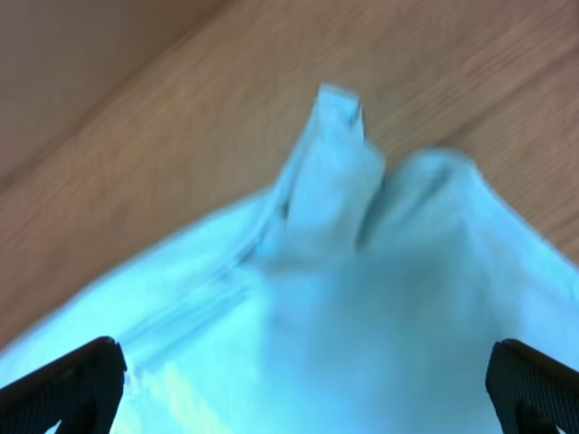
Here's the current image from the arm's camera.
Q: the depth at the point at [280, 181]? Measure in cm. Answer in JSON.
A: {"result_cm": 26}
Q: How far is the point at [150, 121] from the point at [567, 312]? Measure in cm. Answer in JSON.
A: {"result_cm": 31}
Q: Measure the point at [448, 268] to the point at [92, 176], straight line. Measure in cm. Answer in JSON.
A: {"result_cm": 27}
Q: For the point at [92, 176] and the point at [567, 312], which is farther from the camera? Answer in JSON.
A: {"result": "point at [92, 176]"}
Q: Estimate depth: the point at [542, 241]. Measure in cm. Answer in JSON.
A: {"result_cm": 24}
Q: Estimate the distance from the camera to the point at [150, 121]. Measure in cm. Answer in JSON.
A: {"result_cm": 30}
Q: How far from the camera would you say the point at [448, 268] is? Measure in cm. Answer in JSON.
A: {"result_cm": 25}
